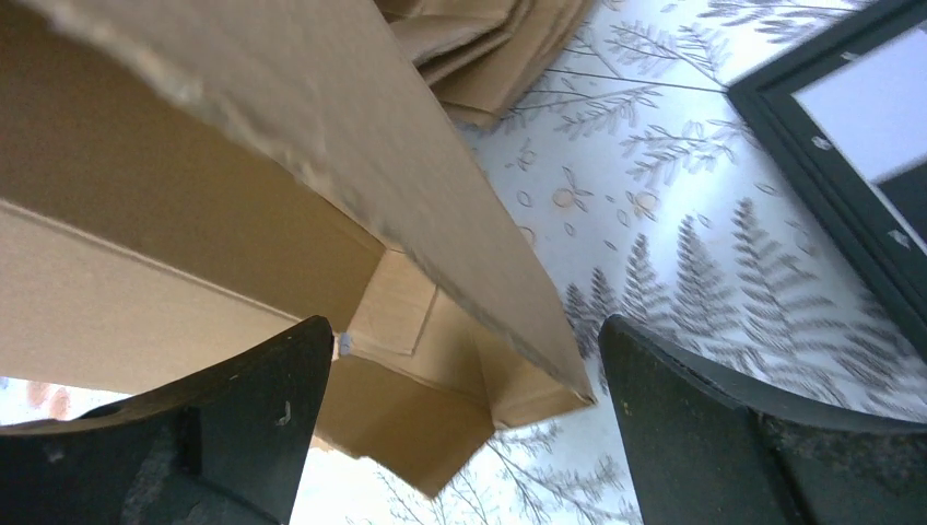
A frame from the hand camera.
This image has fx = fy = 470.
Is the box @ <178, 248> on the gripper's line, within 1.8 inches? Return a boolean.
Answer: false
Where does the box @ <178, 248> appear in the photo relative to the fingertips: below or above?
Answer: above
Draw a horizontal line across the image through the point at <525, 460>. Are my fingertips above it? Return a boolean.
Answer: true
